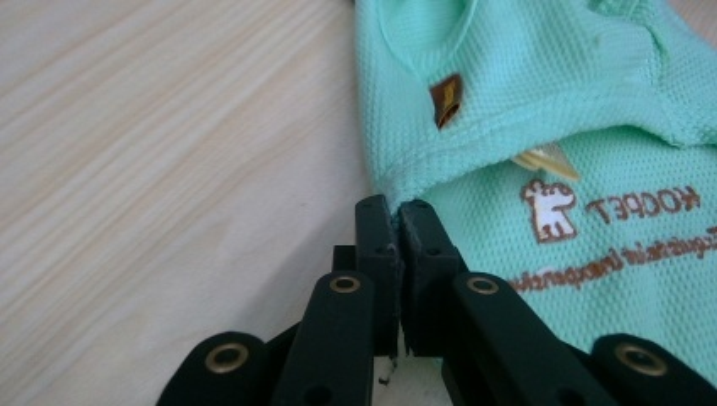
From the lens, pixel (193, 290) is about 0.124 m away.
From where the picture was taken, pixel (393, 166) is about 0.112 m away.
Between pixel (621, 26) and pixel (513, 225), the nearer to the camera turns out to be pixel (513, 225).
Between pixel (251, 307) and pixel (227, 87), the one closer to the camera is pixel (251, 307).
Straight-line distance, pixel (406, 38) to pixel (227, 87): 0.080 m.
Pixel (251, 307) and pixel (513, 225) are 0.088 m apart.
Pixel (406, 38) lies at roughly 0.160 m from the camera.
